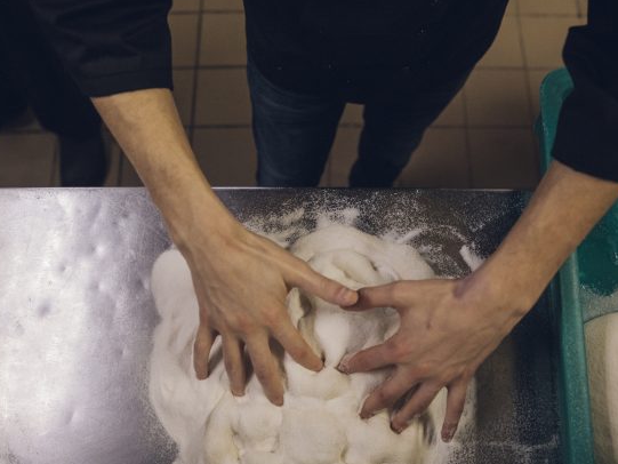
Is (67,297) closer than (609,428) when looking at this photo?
No

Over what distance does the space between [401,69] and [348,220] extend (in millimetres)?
248

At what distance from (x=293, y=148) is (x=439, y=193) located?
1.05 ft

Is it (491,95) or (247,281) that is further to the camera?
(491,95)

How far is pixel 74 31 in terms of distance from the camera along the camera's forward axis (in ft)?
2.26

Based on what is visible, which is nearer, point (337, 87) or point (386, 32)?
point (386, 32)

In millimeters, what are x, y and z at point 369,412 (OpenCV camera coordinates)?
(81, 240, 776)

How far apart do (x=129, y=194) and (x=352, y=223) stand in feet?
1.24

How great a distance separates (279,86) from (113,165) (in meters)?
1.00

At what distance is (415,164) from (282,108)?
856mm

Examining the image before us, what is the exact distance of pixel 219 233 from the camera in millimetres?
717

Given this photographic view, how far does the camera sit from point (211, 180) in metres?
1.82

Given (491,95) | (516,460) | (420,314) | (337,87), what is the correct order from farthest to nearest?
(491,95), (337,87), (516,460), (420,314)

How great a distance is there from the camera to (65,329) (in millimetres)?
941

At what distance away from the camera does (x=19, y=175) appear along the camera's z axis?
1.84m

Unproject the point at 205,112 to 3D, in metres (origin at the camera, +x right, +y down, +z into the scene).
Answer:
(-0.33, -0.38, 1.89)

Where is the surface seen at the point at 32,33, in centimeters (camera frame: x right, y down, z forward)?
(-62, -44, 137)

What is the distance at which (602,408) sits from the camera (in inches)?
32.0

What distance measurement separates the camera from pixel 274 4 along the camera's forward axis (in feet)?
2.73

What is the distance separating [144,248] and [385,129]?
0.54 m

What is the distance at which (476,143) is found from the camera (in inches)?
72.3

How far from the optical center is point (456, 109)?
73.9 inches

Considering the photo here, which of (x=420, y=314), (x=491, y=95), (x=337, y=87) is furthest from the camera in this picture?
(x=491, y=95)
